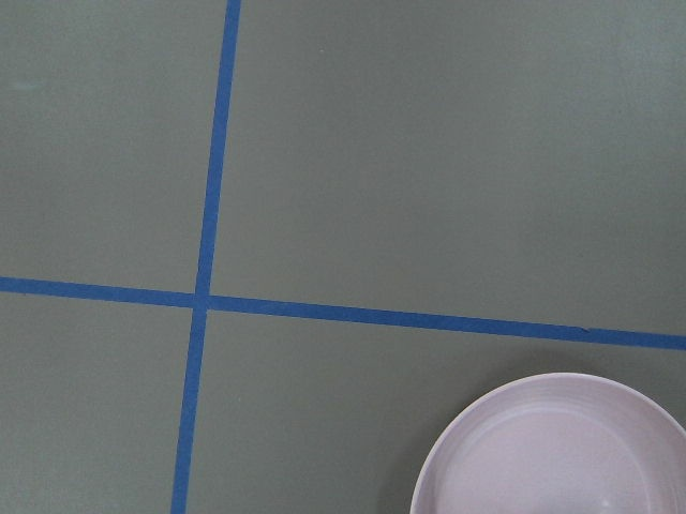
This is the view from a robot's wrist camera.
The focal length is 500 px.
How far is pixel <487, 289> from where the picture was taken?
Approximately 347 millimeters
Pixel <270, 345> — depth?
Approximately 344 millimeters
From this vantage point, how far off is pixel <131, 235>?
Approximately 347 millimeters
